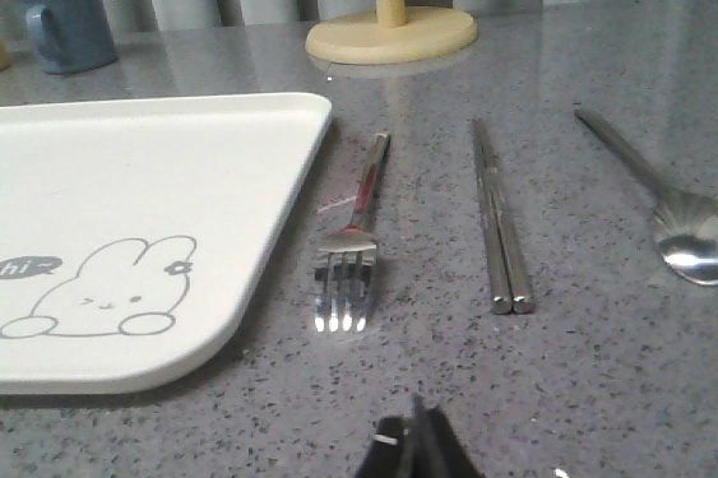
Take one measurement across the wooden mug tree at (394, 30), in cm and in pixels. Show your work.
Actual size ≈ 14.3 cm
Opposite edges: (308, 35), (476, 27)
Size in pixels = sqrt((476 - 308)^2 + (35 - 27)^2) = 168 px
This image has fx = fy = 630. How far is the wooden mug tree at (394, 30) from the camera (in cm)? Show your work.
Distance from the camera = focal length * actual size / size in pixels = 630 * 14.3 / 168 = 53.6 cm
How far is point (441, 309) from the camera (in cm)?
23.0
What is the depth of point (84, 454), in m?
0.19
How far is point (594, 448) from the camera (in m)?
0.17
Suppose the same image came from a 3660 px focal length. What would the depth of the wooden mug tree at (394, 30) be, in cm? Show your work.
Distance from the camera = focal length * actual size / size in pixels = 3660 * 14.3 / 168 = 311.5 cm
